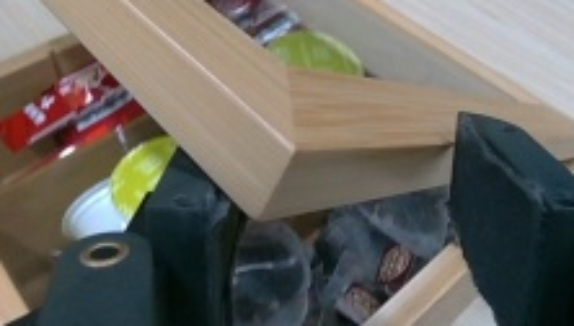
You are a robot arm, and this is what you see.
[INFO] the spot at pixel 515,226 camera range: 76 mm
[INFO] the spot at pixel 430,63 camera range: 283 mm
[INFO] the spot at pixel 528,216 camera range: 72 mm
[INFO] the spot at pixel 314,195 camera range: 85 mm
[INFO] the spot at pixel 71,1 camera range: 103 mm
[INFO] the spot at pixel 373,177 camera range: 93 mm
